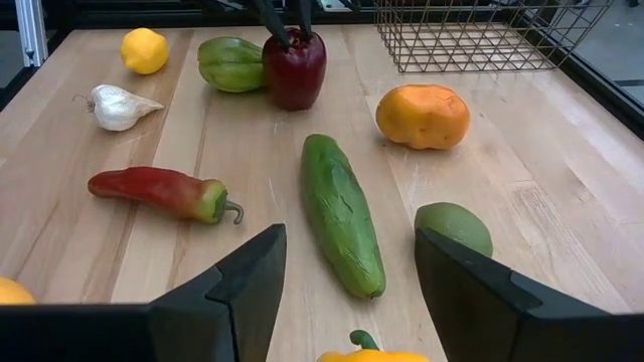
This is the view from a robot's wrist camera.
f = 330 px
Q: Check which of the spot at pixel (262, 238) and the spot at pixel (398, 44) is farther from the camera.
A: The spot at pixel (398, 44).
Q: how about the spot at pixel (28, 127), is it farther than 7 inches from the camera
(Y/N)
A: Y.
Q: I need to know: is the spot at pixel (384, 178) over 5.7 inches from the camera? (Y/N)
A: Y.
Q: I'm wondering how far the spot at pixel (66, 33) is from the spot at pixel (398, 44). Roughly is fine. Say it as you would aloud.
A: Twenty inches.
